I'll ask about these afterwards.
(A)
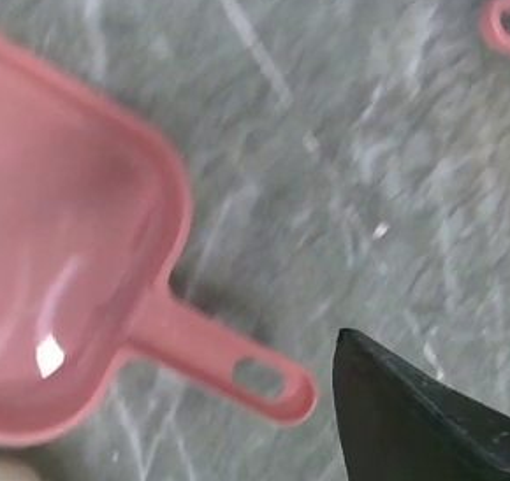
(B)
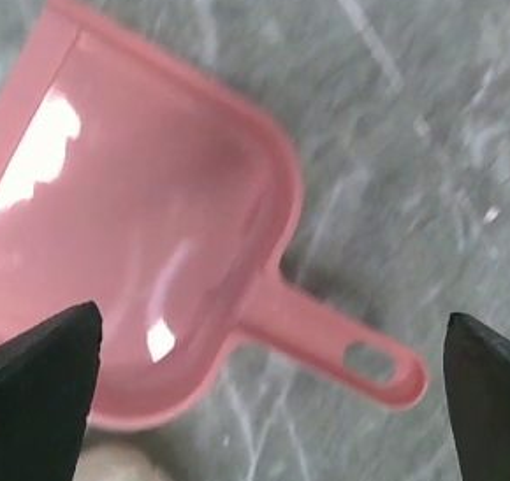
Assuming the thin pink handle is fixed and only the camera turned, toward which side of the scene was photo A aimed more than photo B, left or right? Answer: right
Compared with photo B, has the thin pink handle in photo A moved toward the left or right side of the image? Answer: left
